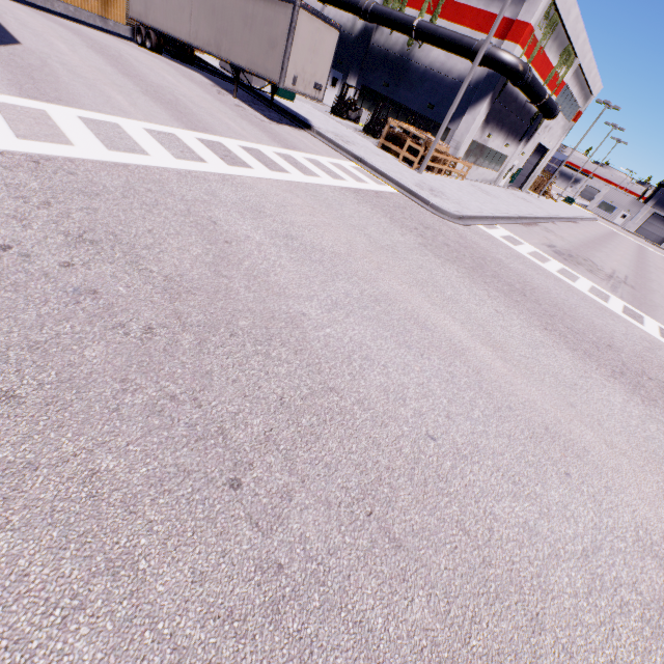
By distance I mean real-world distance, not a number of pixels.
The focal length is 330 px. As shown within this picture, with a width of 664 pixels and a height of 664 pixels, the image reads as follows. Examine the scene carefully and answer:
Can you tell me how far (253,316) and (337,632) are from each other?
346 centimetres

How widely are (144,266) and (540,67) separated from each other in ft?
102

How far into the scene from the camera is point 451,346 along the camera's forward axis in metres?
6.08

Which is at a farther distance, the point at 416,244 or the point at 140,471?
the point at 416,244

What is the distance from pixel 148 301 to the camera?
4.12m

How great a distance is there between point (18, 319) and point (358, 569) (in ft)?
13.0

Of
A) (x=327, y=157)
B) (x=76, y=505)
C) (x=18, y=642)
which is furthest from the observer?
(x=327, y=157)

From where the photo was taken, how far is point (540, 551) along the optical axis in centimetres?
352

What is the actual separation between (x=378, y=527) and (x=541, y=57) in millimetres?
31417

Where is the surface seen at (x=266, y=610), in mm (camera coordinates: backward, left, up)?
(-2334, 463, -1958)

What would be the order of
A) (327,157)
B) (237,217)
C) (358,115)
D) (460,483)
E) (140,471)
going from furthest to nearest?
(358,115) → (327,157) → (237,217) → (460,483) → (140,471)

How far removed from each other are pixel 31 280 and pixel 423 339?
5.47 m

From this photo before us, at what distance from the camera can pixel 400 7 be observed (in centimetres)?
2342

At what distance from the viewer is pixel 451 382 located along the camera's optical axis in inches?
206

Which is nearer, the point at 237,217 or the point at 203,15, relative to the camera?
the point at 237,217

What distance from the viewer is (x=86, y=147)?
657cm

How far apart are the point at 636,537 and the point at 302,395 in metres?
4.59

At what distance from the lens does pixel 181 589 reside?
2.25 meters

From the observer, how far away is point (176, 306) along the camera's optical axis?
423 cm

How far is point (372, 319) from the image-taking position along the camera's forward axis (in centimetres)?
576

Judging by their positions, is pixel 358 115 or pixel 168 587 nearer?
pixel 168 587

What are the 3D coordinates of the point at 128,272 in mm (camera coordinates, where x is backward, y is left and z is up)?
(-4367, 2682, 785)

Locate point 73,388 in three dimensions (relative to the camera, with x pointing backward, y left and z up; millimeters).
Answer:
(-2982, 2325, -508)
